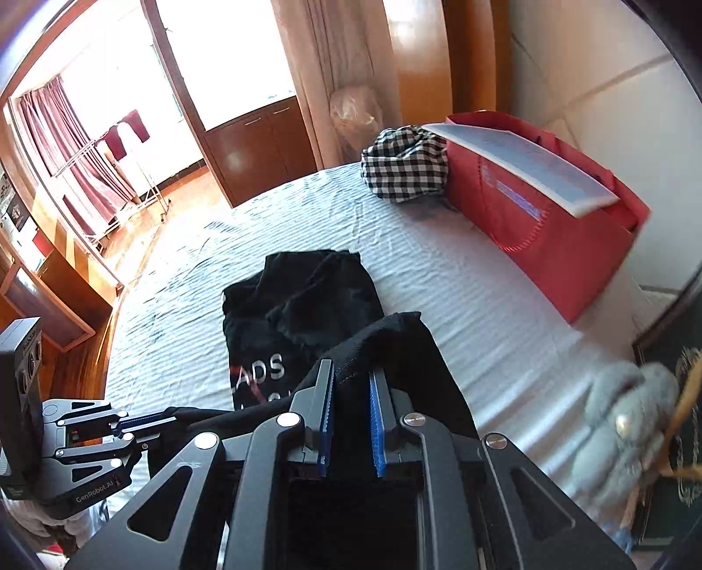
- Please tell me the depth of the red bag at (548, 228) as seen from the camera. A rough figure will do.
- 21 cm
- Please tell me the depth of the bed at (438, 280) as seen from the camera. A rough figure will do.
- 30 cm
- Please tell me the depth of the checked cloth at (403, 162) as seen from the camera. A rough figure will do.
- 35 cm
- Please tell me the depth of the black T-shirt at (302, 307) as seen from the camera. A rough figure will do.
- 30 cm
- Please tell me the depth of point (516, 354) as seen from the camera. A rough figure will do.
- 23 cm
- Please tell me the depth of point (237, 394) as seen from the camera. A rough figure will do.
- 25 cm
